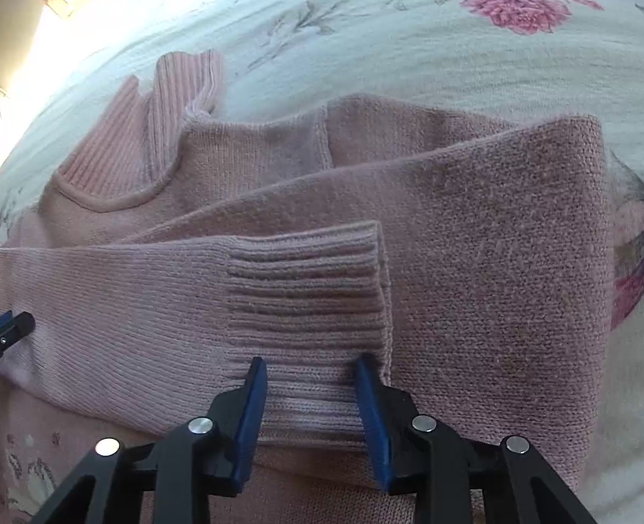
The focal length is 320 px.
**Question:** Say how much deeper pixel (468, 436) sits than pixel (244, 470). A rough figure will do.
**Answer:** I'd say 3 cm.

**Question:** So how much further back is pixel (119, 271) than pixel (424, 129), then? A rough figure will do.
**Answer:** Around 4 cm deeper.

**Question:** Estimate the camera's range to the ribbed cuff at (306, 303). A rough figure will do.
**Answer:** It's roughly 12 cm from the lens.

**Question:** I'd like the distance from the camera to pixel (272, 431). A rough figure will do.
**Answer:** 11 cm.

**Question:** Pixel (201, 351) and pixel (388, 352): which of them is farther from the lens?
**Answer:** It's pixel (201, 351).

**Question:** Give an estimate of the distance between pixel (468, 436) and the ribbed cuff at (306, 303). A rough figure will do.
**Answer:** Somewhere around 8 cm.

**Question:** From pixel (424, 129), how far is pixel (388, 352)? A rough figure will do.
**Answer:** Close to 9 cm.

